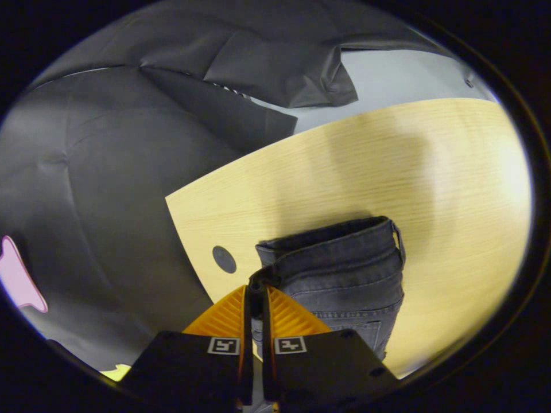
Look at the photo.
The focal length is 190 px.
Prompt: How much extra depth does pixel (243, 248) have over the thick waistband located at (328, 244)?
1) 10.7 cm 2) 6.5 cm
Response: 1

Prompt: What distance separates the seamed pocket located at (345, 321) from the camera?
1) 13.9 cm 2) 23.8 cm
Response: 1

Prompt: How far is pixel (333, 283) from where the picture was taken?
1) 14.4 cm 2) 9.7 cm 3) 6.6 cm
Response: 1

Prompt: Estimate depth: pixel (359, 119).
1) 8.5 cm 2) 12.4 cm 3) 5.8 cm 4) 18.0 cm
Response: 2

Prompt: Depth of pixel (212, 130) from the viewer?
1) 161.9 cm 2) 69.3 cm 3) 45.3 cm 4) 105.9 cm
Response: 3

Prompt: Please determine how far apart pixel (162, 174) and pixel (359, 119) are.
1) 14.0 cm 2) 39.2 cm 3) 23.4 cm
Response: 2

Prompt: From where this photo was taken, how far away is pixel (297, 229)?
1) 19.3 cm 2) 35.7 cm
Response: 1

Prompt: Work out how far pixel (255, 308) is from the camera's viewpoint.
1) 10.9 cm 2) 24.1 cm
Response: 1

